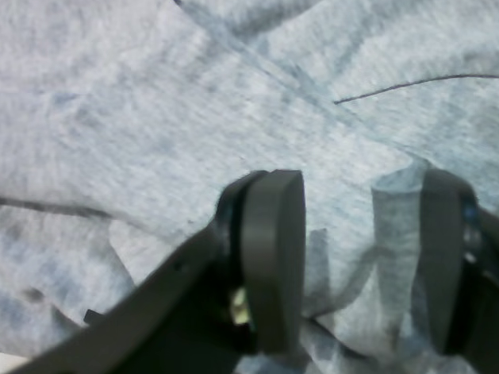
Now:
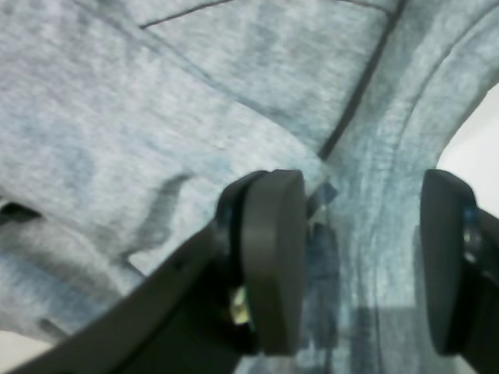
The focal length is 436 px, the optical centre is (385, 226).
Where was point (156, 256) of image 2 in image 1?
hidden
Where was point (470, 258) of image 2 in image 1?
on the gripper
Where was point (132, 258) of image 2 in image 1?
hidden
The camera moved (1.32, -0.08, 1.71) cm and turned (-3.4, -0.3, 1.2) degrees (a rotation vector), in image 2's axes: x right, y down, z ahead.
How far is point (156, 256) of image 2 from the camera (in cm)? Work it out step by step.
Same point in image 1: hidden, so can't triangulate
Depth by eye ~ 15.9 cm
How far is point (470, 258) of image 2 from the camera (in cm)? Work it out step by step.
Same point in image 1: it moves with the camera, so can't triangulate
Depth by eye ~ 8.6 cm
